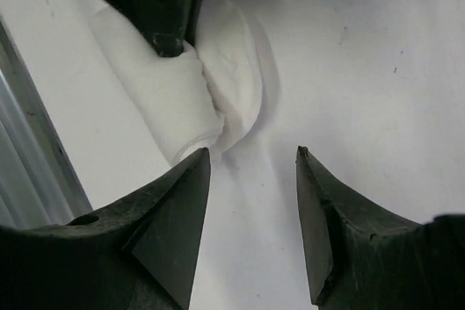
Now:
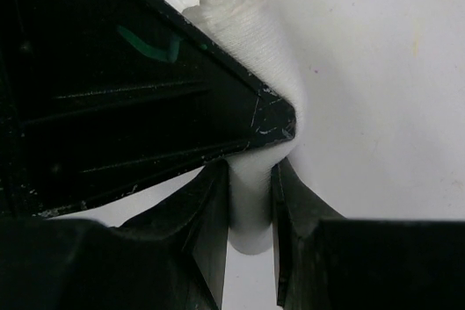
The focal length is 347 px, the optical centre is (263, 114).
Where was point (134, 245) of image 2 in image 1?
on the gripper
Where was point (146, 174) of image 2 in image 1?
moved
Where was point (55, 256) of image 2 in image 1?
on the gripper
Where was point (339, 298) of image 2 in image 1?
on the gripper
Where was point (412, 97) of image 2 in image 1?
out of view
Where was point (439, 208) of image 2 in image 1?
out of view
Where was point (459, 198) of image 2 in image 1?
out of view
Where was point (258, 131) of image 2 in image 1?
moved
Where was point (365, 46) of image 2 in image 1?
out of view
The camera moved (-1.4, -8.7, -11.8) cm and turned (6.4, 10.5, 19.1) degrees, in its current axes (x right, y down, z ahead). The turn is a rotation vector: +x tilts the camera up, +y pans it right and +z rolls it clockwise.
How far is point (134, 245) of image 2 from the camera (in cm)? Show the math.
Same point in image 1: it moves with the camera, so can't triangulate
Depth ≈ 3.3 cm
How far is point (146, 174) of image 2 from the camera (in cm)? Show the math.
Same point in image 1: it moved, so can't triangulate
Depth ≈ 9.8 cm
